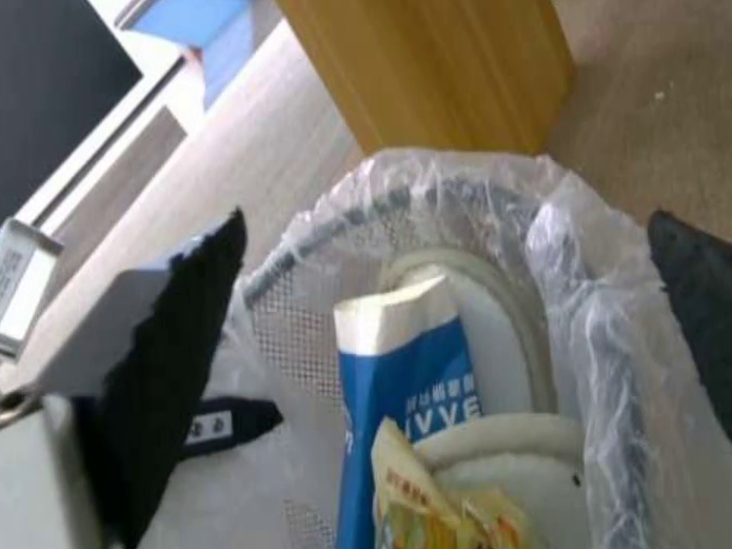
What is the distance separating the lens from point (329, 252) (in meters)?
0.23

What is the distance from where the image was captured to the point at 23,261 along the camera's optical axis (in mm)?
217

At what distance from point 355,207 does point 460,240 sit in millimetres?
50

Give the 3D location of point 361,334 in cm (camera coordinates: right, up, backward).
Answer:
(-0.1, -1.5, -17.0)

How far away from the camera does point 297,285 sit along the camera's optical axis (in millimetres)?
243

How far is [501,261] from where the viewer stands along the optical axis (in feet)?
0.61

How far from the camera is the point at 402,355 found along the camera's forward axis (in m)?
0.17

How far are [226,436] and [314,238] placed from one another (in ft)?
0.28

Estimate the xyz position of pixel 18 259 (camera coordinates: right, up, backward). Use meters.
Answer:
(-0.140, 0.005, -0.217)

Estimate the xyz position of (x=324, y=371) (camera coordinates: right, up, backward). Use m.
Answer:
(-0.020, -0.035, -0.251)

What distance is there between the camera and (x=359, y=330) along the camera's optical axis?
0.17 meters

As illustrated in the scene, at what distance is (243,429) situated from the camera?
0.25m

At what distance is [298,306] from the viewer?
0.25m

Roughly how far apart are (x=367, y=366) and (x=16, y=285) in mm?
150

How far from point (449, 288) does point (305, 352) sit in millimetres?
91

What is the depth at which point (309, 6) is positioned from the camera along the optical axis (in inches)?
19.11

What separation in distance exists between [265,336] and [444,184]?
10.8 centimetres
